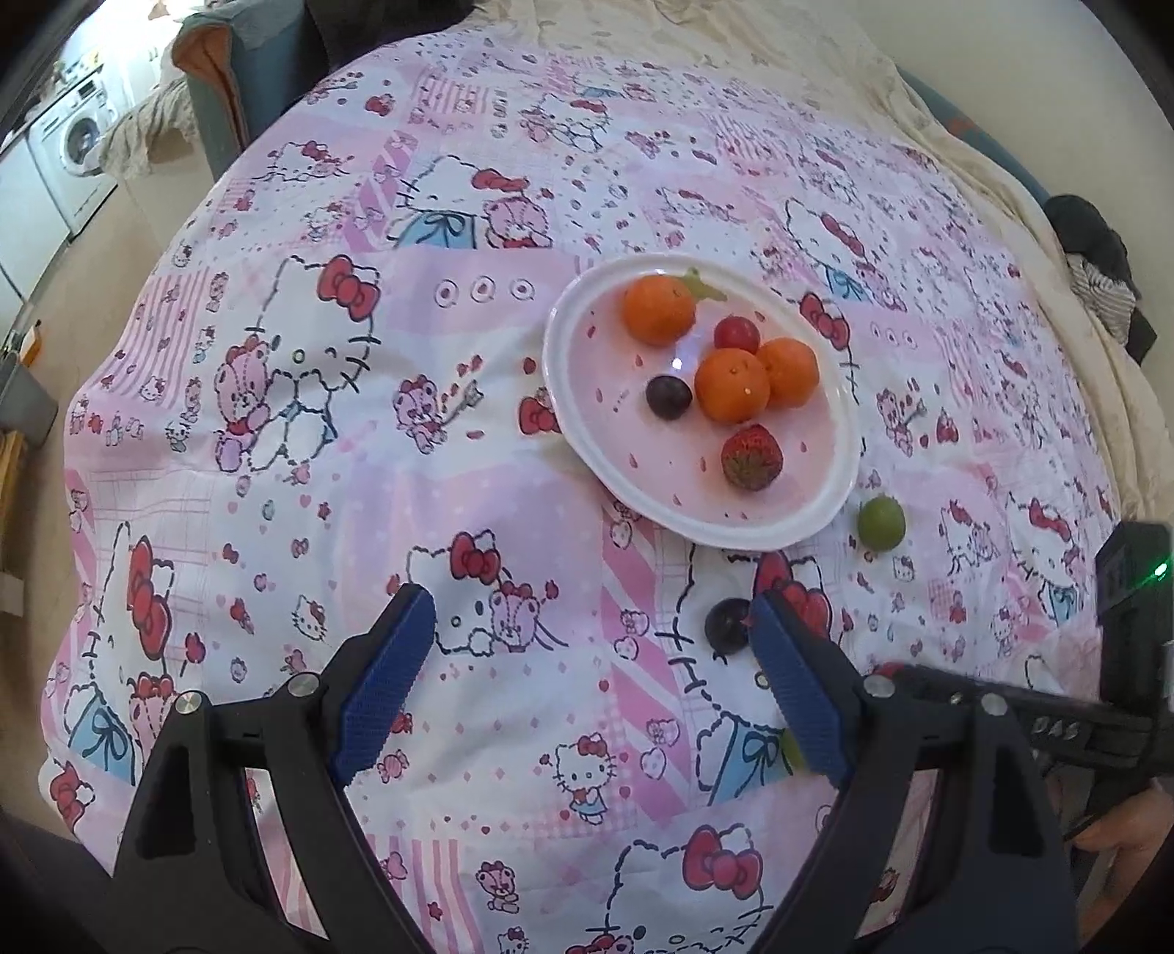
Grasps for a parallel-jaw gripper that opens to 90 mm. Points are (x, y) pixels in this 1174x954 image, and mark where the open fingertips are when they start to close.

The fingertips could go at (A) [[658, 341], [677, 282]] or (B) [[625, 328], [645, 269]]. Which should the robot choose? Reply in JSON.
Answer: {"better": "A", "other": "slips"}

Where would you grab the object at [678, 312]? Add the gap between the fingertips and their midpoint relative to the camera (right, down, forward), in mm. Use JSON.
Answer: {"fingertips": [[657, 272], [668, 346]], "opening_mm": 62, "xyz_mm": [43, -97, 252]}

